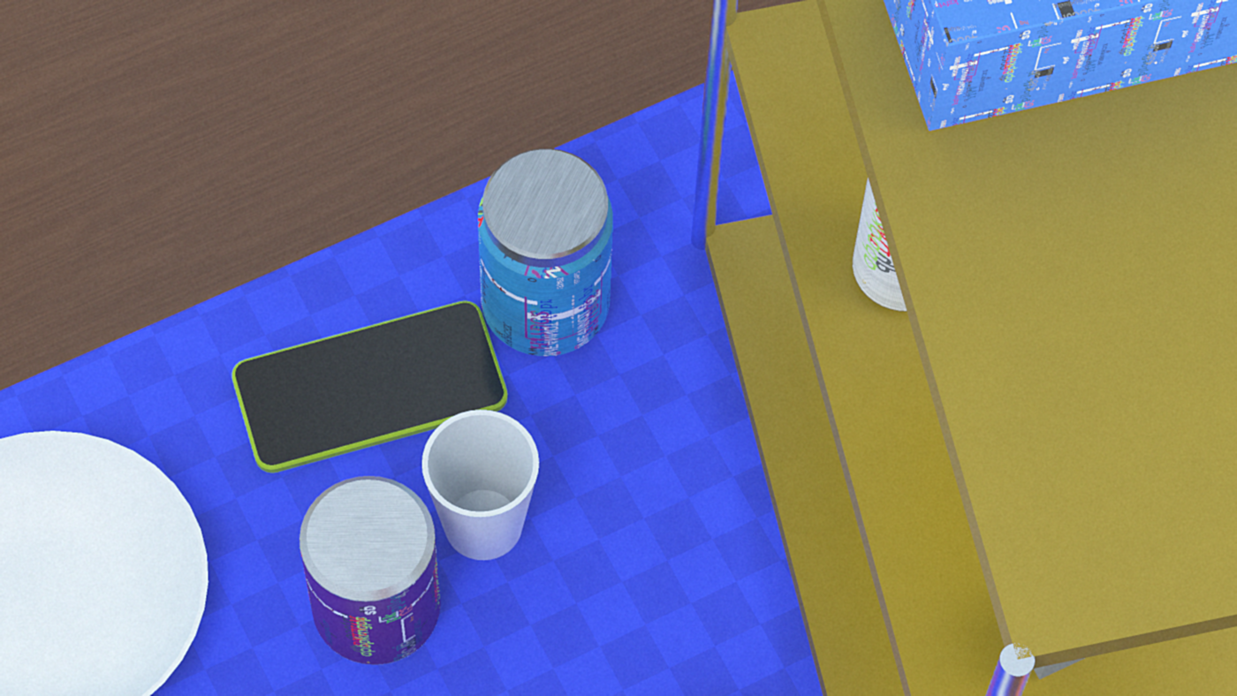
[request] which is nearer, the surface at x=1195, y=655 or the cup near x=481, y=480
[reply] the surface at x=1195, y=655
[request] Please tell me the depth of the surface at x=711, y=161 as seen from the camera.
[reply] about 187 cm
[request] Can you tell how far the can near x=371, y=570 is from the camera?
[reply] about 176 cm
